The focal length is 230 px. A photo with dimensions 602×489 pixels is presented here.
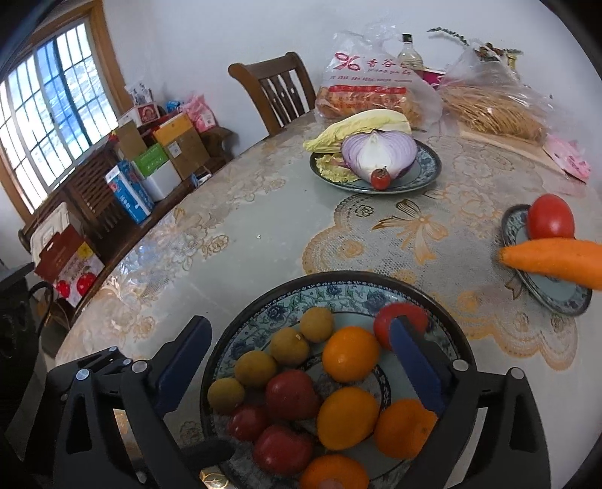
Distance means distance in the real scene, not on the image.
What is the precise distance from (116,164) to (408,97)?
190.8 centimetres

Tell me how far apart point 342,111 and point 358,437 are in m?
0.51

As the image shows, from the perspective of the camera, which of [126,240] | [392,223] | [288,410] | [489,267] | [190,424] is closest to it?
[288,410]

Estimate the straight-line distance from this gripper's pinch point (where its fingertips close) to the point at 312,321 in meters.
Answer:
0.01

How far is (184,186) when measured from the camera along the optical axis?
1.35 metres

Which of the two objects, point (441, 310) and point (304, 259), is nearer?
point (441, 310)

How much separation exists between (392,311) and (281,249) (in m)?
0.12

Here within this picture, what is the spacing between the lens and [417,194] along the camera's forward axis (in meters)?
0.24

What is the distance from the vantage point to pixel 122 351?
17.2 cm

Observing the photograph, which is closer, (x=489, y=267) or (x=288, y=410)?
(x=288, y=410)

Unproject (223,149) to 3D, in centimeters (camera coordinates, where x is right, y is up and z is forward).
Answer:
(-56.3, 73.9, 148.2)

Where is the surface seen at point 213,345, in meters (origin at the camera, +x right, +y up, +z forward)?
(-0.071, -0.075, 0.167)

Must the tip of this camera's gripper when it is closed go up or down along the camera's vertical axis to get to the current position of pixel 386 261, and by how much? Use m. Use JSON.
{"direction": "up", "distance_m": 0.029}

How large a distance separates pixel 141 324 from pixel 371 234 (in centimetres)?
25.2

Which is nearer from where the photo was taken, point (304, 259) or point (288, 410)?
point (288, 410)

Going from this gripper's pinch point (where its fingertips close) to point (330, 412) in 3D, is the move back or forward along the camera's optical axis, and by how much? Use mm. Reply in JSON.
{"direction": "back", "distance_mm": 33}

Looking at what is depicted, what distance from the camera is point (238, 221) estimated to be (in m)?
0.27

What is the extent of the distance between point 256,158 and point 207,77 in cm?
137.4

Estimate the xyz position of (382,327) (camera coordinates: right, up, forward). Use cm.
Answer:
(4.8, -4.5, 12.6)

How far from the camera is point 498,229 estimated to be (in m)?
0.18

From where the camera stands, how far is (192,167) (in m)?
1.43

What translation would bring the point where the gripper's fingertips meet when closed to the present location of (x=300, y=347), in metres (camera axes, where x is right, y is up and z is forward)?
(-0.002, -0.021, 0.003)

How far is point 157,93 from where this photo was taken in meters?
1.36

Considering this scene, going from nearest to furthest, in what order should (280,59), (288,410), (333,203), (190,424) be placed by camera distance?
(288,410), (190,424), (333,203), (280,59)

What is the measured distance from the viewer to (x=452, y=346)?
0.12 meters

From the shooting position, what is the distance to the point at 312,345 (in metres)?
0.15

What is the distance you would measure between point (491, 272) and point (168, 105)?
2.10 meters
